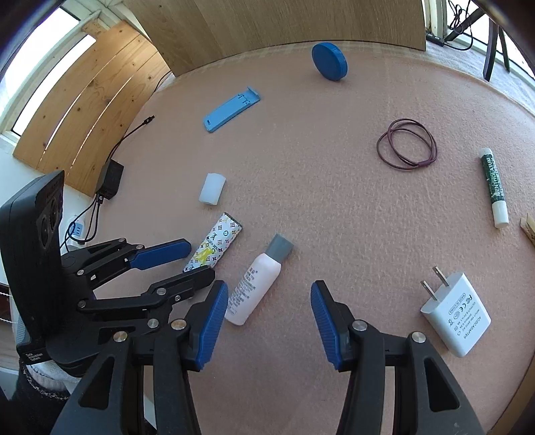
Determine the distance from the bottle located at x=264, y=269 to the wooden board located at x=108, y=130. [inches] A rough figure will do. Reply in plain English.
Straight line: 21 inches.

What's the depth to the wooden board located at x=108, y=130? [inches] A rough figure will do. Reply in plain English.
Close to 14 inches.

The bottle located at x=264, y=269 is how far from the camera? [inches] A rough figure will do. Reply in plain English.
Maybe 5 inches.

